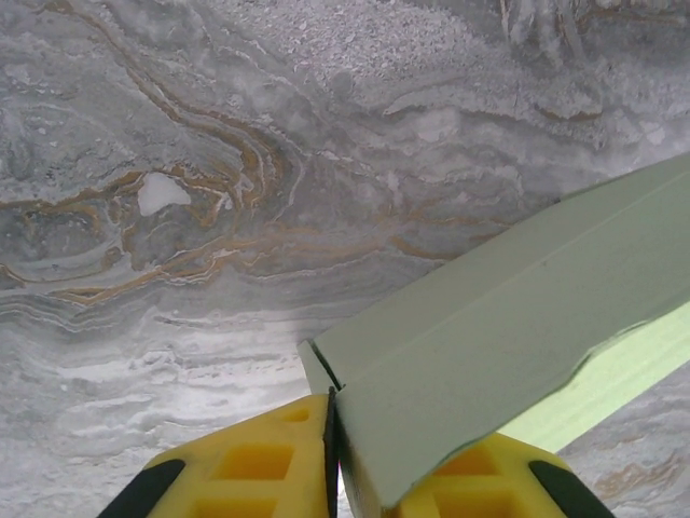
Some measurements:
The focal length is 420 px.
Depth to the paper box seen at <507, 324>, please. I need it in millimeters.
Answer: Approximately 90 mm.
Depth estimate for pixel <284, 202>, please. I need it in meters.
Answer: Roughly 0.193 m from the viewpoint.
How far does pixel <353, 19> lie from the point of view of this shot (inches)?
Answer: The depth is 8.0 in.
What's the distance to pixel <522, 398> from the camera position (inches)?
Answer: The depth is 2.8 in.
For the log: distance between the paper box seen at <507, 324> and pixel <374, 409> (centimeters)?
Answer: Straight line: 3.4 cm.
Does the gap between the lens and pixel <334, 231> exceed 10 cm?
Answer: Yes.
